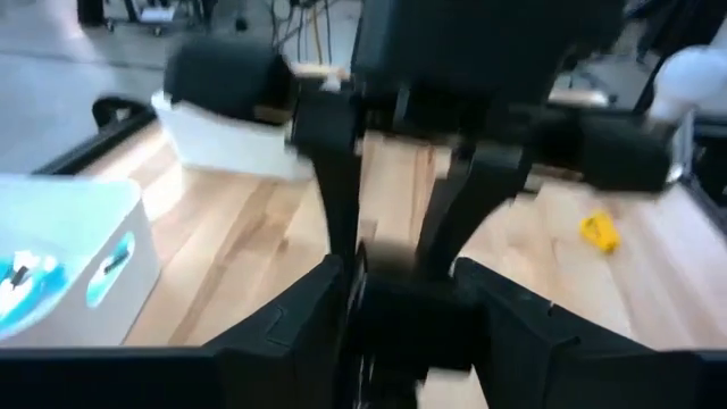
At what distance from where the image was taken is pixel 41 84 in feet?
8.958

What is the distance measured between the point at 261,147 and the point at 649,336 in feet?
1.298

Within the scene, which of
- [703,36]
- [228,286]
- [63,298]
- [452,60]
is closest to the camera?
[452,60]

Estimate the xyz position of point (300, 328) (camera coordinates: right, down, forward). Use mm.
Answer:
(-12, 21, 65)

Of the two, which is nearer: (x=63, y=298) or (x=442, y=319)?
(x=442, y=319)

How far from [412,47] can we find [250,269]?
28.8cm

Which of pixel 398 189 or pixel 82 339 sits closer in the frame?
pixel 82 339

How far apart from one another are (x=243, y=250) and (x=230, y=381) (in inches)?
12.86

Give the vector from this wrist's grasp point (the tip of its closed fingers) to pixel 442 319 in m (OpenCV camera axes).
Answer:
(0.008, 0.007, -0.024)

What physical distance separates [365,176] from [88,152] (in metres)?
0.339

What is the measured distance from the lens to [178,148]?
1.405 ft

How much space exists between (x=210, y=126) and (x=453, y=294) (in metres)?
0.380

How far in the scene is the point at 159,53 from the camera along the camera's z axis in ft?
10.718

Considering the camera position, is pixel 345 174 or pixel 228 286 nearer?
pixel 345 174

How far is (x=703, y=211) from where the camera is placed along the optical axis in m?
0.415

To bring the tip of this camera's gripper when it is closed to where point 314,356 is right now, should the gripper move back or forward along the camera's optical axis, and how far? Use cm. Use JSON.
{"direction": "back", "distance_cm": 3.8}

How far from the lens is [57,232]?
1.025 feet

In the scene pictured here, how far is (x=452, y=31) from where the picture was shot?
3.20 inches

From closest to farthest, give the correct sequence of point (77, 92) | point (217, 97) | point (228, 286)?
1. point (217, 97)
2. point (228, 286)
3. point (77, 92)

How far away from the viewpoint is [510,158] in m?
0.134

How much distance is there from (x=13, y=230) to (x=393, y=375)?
0.382 meters

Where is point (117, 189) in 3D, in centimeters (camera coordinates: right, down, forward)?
(-19.6, -1.5, 28.7)

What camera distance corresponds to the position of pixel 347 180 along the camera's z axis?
0.139 meters

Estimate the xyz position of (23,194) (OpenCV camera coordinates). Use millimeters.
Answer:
(-274, -10, 291)

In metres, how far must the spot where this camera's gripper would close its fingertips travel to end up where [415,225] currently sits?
0.275

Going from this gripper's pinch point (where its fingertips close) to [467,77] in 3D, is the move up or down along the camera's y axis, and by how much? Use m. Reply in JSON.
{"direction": "up", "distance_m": 0.049}

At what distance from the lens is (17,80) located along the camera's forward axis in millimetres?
2765
